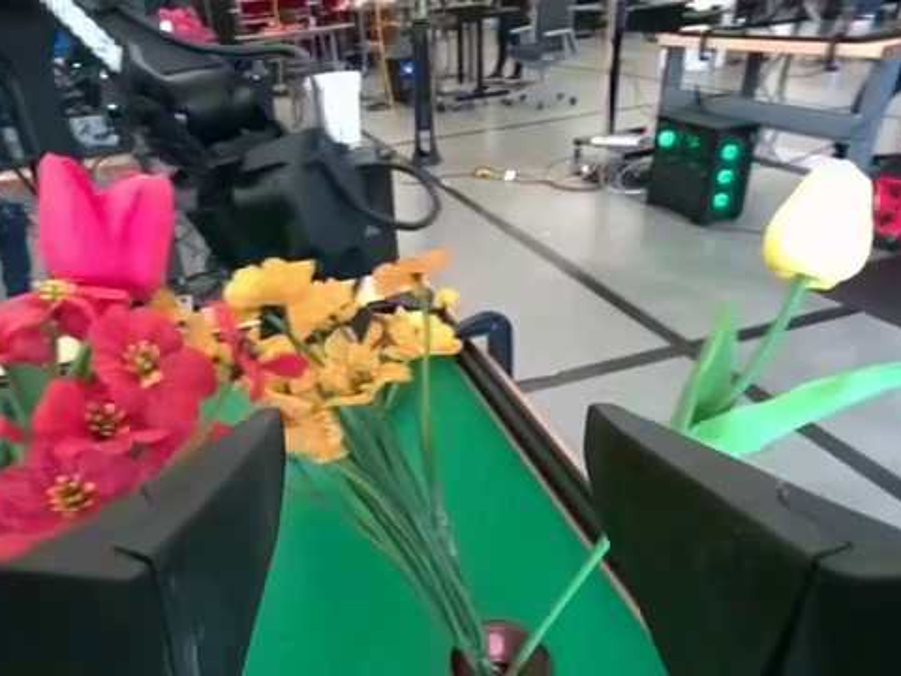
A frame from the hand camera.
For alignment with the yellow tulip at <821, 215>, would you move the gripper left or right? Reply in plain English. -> Relative to my fingers, the yellow tulip at <821, 215> is on my right.
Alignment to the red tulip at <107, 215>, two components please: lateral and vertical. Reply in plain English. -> You point straight at the red tulip at <107, 215> after moving 9.2 cm left and 2.4 cm up.
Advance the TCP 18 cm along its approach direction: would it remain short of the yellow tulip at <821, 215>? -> No.
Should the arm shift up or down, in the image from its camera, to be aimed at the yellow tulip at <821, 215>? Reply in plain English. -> To line up on the yellow tulip at <821, 215>, the camera view shows the gripper should go up.
